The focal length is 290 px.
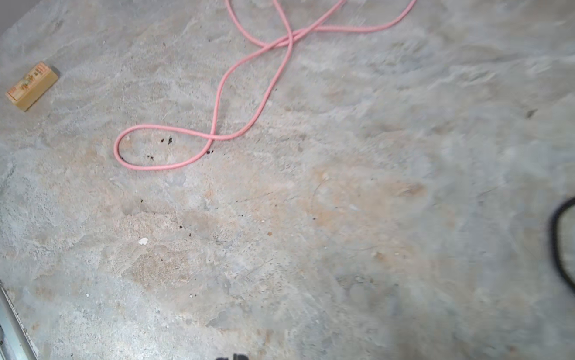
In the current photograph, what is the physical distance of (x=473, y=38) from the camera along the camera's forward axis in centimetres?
33.4

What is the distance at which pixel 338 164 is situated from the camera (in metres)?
0.279

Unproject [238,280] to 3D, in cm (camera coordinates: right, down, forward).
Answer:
(-4.1, 7.9, 23.6)

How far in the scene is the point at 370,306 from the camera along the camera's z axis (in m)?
0.229

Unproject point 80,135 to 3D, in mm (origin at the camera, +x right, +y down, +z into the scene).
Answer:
(-237, -48, 302)

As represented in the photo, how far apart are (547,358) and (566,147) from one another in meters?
0.152

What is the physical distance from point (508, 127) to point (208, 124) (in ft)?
0.863

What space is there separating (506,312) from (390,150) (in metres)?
0.136

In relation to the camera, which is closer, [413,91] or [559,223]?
[559,223]

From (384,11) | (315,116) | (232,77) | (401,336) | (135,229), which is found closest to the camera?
(401,336)

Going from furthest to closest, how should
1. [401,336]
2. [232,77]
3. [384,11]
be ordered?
[384,11] > [232,77] > [401,336]

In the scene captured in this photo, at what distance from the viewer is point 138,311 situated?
0.737ft

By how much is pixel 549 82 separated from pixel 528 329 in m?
0.199

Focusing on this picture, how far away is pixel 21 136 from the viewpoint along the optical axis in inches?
12.02

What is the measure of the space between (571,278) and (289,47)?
0.936 ft

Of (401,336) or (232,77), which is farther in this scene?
(232,77)

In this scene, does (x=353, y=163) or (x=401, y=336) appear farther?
(x=353, y=163)

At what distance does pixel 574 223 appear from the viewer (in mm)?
256

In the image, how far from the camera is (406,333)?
0.222 meters

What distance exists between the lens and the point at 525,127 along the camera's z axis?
0.956ft

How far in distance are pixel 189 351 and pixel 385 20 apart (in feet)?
1.174

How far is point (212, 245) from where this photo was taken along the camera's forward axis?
0.249 meters

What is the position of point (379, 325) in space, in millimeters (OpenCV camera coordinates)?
(65, 100, 224)
